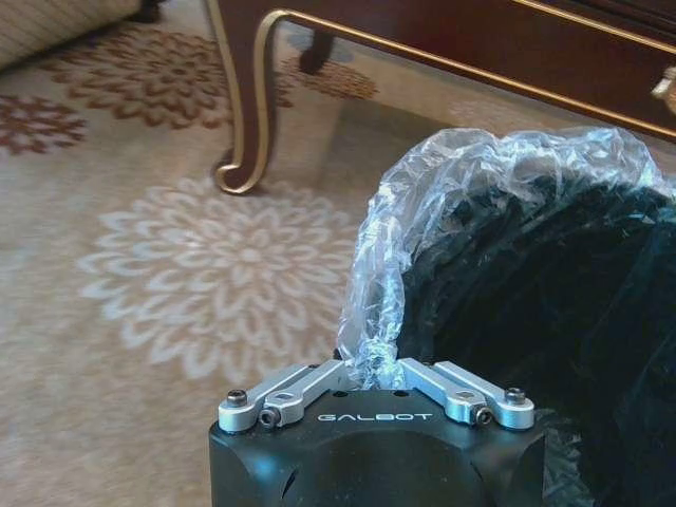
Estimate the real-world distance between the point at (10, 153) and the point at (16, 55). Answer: Roughly 27.1cm.
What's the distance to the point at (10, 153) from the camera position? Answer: Roughly 68.6cm.
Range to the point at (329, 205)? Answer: Roughly 80.6cm.
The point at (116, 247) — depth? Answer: Roughly 60.1cm.
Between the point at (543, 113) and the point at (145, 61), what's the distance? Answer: Roughly 140.2cm.
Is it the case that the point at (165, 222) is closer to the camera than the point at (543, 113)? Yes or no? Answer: Yes.
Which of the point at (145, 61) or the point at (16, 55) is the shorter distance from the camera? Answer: The point at (16, 55).
